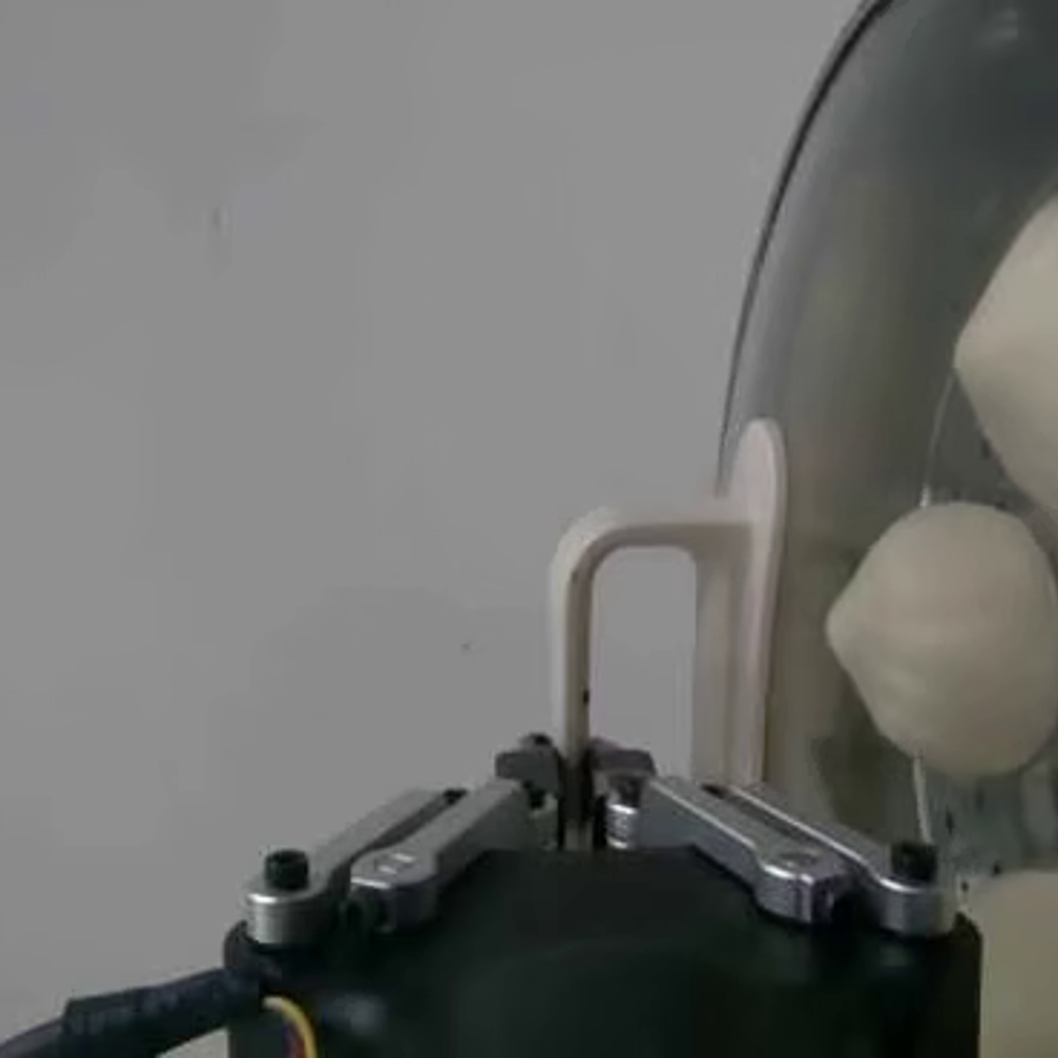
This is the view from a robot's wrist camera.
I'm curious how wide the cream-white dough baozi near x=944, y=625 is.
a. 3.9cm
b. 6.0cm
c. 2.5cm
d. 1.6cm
b

